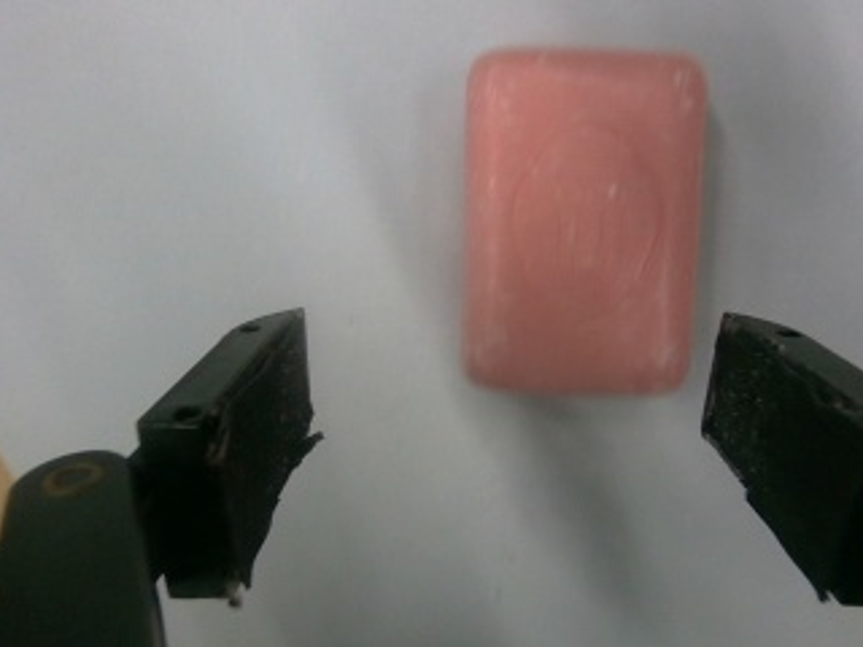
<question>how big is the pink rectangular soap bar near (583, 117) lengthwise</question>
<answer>About 7.5cm, I think.</answer>
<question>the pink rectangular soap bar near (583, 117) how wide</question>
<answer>Close to 5.1cm.</answer>
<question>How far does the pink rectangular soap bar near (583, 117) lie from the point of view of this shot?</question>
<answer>Somewhere near 12.6cm.</answer>
